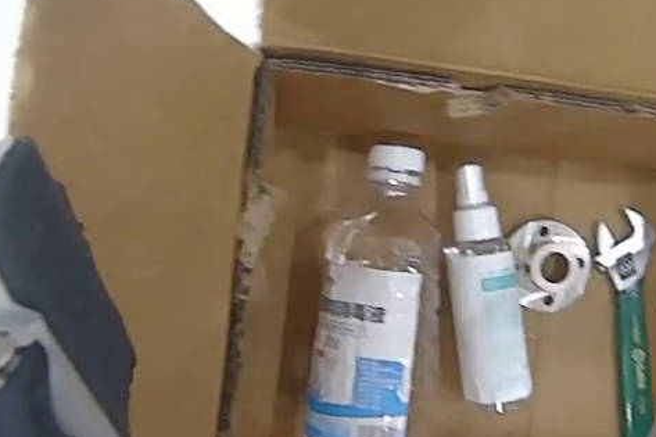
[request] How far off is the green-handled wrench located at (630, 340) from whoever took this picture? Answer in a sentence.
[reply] The camera sees the green-handled wrench located at (630, 340) at a depth of 40.9 cm.
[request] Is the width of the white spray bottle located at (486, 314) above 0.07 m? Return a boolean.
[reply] false
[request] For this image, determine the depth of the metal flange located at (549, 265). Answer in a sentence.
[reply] The camera is separated from the metal flange located at (549, 265) by 40.9 cm.
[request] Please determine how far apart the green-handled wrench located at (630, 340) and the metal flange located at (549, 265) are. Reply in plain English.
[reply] Straight-line distance, the green-handled wrench located at (630, 340) to the metal flange located at (549, 265): 6.9 cm.
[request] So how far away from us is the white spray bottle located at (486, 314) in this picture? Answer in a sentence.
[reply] The range from the camera to the white spray bottle located at (486, 314) is 36.8 cm.
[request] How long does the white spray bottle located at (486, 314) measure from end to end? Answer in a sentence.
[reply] In the real world, the longest dimension of the white spray bottle located at (486, 314) is about 13.9 cm.
